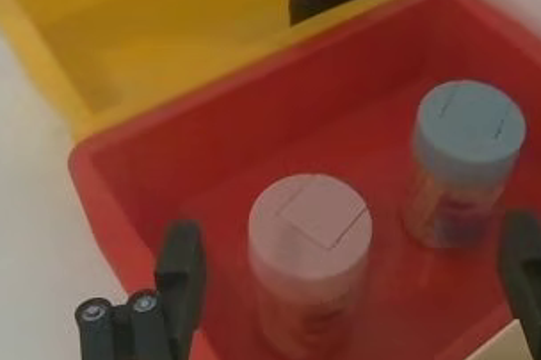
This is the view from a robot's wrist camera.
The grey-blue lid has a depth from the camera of 0.313m.
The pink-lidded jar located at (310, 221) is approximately 0.045m in width.
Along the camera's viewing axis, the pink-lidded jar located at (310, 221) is 0.278m out.
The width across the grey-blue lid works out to 0.046m.
